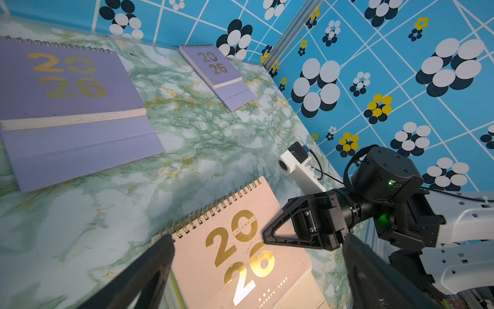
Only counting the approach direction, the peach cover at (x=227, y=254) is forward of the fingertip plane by 70 millimeters.
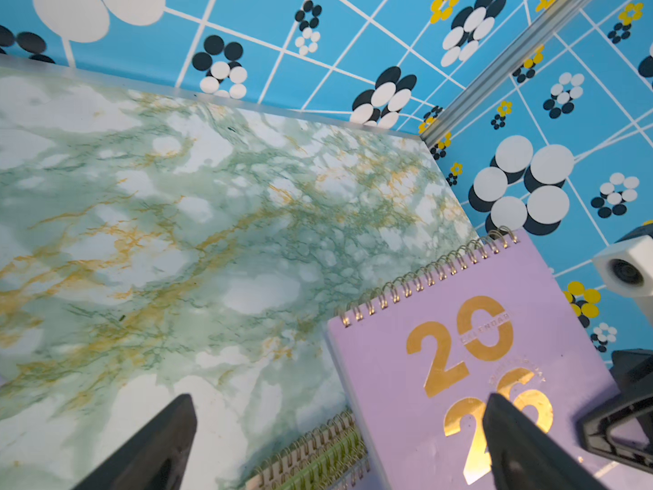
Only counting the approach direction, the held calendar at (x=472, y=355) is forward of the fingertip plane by 73 millimeters.
